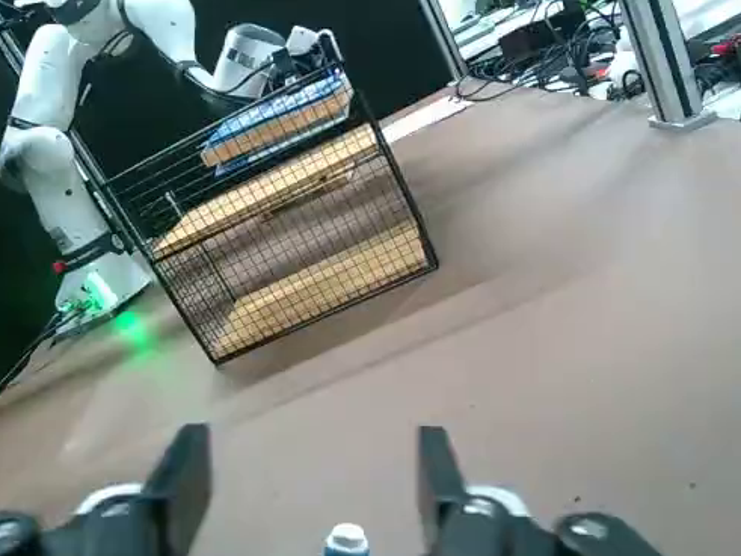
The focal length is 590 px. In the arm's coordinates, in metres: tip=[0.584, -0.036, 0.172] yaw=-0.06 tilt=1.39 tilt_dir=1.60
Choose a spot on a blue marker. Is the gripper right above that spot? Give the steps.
Blue marker: at (346, 546)
Going straight down, the gripper lands at: (372, 537)
Error right in the picture ≈ -0.007 m
Error up in the picture ≈ -0.002 m
Picture right, in the arm's axes = (cos(yaw), sin(yaw)) = (cos(-0.06), sin(-0.06)) = (0.998, -0.060)
Picture up, in the arm's axes = (-sin(yaw), cos(yaw)) = (0.060, 0.998)
Move = error right * picture right + error up * picture up = -0.007 * (0.998, -0.060) + (-0.002) * (0.060, 0.998) = (-0.007, -0.002) m
Goal = tip + move = (0.584, -0.036) + (-0.007, -0.002) = (0.577, -0.038) m
Distance to move = sqrt((-0.007)^2 + (-0.002)^2) = 0.007 m
Lined up (within 0.02 m)? 0.007 < 0.02, so yes
